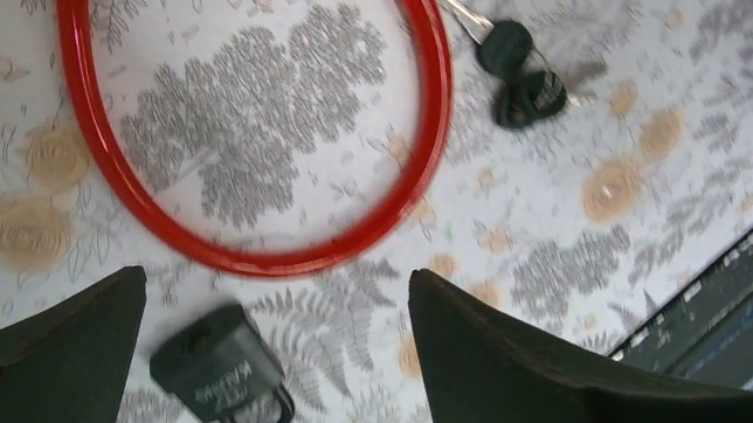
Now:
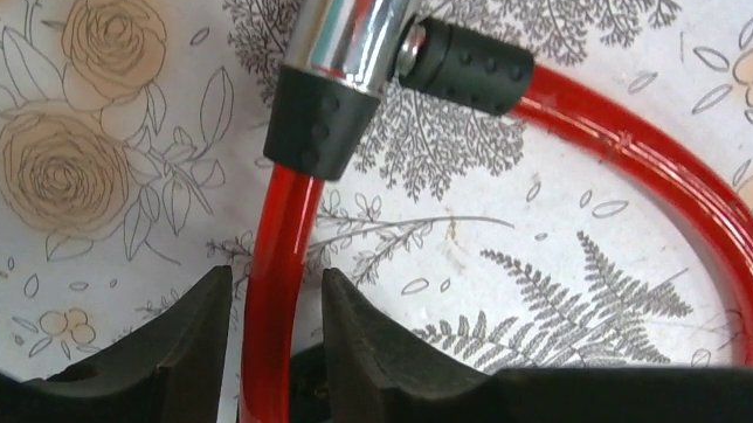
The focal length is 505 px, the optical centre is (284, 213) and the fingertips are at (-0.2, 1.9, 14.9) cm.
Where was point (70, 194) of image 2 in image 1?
[33, 247]
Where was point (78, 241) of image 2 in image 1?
[40, 274]
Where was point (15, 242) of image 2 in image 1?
out of view
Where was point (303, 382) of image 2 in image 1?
[187, 344]
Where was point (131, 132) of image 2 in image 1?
[70, 207]
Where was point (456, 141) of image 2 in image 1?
[258, 197]
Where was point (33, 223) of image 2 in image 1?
[9, 266]
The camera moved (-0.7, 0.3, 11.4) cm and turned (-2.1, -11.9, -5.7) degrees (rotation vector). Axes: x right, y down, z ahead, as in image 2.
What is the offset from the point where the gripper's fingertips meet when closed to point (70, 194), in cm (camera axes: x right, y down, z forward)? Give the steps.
Same point in image 1: (33, 247)
Lens distortion: small
Without the rotation = (33, 247) rotated by (2.1, 11.9, 5.7) degrees = (152, 208)
Shift in x = 152 − 70 = 82 px
Pixels from centre = 152 − 284 = -132 px
Depth = (focal length × move right − pixels from centre × move ahead) ÷ shift = (505 × (-0.7) − (-132) × 11.4) ÷ 82 = (-353.5 − (-1504.8)) ÷ 82 = 1151.3 ÷ 82 = 14.0 cm
Right of the camera = (x − centre x) × depth ÷ focal length = (70 − 284) × 14.0 ÷ 505 = -5.9 cm
Down from the camera = (y − centre y) × depth ÷ focal length = (194 − 213) × 14.0 ÷ 505 = -0.5 cm
From the fingertips = (right, down, depth) − fingertips = (-5.9, -0.5, 14.0) − (-0.2, 1.9, 14.9) = (-5.7, -2.4, -0.9) cm
Is that point where the fingertips would close? no
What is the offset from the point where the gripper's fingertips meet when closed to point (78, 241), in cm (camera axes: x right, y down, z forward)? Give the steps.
Same point in image 1: (40, 274)
Lens distortion: small
Without the rotation = (40, 274) rotated by (2.1, 11.9, 5.7) degrees = (156, 234)
Shift in x = 156 − 78 = 78 px
Pixels from centre = 156 − 284 = -128 px
Depth = (focal length × move right − pixels from centre × move ahead) ÷ shift = (505 × (-0.7) − (-128) × 11.4) ÷ 78 = (-353.5 − (-1459.2)) ÷ 78 = 1105.7 ÷ 78 = 14.2 cm
Right of the camera = (x − centre x) × depth ÷ focal length = (78 − 284) × 14.2 ÷ 505 = -5.8 cm
Down from the camera = (y − centre y) × depth ÷ focal length = (241 − 213) × 14.2 ÷ 505 = 0.8 cm
From the fingertips = (right, down, depth) − fingertips = (-5.8, 0.8, 14.2) − (-0.2, 1.9, 14.9) = (-5.6, -1.1, -0.7) cm
Is that point where the fingertips would close? no
